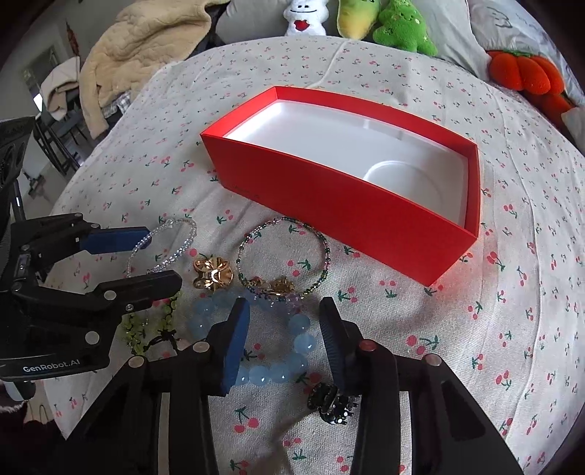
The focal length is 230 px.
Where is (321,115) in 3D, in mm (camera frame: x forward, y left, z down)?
(161, -29, -108)

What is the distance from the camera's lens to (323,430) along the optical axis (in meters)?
0.086

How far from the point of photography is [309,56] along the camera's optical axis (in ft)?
0.947

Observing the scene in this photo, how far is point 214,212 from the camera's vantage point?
0.173 m

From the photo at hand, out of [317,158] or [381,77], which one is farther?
[381,77]

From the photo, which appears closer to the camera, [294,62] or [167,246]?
[167,246]

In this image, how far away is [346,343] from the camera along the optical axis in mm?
80

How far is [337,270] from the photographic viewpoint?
0.134 m

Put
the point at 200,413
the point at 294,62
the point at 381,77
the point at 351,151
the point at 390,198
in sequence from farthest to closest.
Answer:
1. the point at 294,62
2. the point at 381,77
3. the point at 351,151
4. the point at 390,198
5. the point at 200,413

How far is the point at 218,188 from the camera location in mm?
186

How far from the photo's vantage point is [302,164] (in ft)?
0.352

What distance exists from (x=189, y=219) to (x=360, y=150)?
13.9 cm

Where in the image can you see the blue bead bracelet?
[292, 350]

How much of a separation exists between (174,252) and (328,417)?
150mm

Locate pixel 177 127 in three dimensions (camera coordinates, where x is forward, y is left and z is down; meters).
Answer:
(0.255, 0.150, -0.167)

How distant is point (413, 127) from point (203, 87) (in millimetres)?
373

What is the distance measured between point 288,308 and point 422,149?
0.465 ft

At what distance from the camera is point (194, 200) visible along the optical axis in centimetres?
17.7
